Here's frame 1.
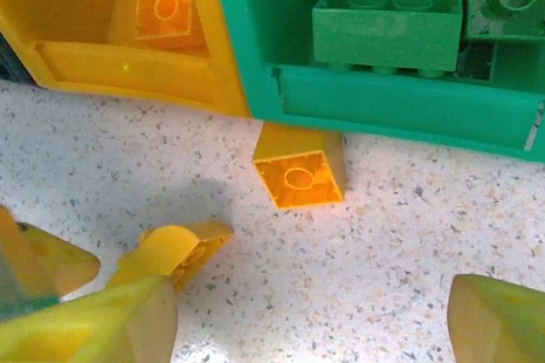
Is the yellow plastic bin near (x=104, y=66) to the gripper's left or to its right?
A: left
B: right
A
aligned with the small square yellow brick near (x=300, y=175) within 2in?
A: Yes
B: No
A
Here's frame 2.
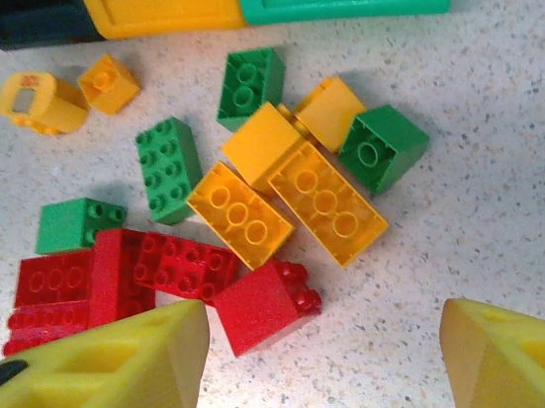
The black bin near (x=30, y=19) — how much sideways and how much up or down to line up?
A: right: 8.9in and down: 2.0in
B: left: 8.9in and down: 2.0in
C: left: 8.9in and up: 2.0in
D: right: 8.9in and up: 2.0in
C
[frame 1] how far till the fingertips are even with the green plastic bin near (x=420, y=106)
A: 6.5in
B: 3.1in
B
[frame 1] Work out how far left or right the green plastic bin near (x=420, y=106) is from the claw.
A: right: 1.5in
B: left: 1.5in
A
